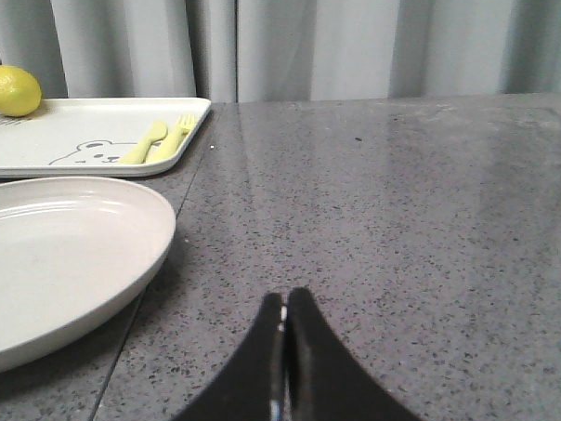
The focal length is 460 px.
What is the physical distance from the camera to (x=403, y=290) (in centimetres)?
26.6

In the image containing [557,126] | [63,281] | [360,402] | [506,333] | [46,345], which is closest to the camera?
[360,402]

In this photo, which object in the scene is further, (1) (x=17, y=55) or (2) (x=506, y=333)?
(1) (x=17, y=55)

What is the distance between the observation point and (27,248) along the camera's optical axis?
1.051 feet

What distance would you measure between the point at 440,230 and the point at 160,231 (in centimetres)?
19.5

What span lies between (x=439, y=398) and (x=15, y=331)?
8.41 inches

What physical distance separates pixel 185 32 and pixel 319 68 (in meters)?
0.203

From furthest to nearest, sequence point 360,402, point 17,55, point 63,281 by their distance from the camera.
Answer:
point 17,55, point 63,281, point 360,402

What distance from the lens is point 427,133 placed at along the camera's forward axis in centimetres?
52.6

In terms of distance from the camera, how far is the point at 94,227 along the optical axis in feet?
1.107

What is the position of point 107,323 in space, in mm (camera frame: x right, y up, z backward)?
(-93, -60, -248)

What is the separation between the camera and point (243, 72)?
26.53 inches

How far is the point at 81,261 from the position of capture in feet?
1.000

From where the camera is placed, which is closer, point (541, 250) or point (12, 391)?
point (12, 391)

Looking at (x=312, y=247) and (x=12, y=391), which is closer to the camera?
(x=12, y=391)

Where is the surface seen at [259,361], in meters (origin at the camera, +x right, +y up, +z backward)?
(-0.004, -0.027, -0.081)

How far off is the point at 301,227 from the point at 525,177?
8.49 inches

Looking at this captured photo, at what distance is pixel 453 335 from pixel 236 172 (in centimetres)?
26.1

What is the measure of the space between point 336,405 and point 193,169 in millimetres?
393

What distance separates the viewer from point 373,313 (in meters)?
0.248

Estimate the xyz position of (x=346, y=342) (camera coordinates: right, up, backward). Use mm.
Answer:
(33, -66, -230)

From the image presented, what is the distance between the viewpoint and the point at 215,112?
0.633 m

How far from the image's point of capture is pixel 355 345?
22.8 centimetres
